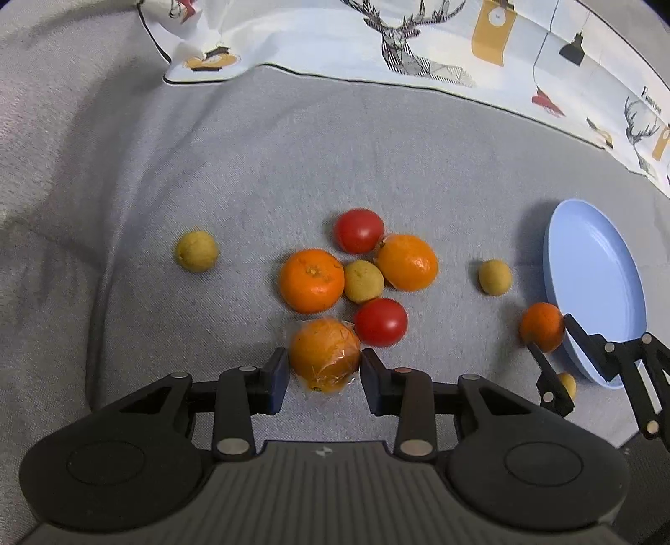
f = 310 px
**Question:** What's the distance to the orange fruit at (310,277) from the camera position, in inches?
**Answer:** 6.9 in

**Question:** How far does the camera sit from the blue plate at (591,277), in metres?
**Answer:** 0.243 m

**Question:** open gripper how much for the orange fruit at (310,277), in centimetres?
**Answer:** 3.8 cm

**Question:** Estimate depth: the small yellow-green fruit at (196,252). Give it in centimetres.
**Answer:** 17.7 cm

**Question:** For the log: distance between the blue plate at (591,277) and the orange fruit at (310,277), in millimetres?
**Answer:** 300 mm

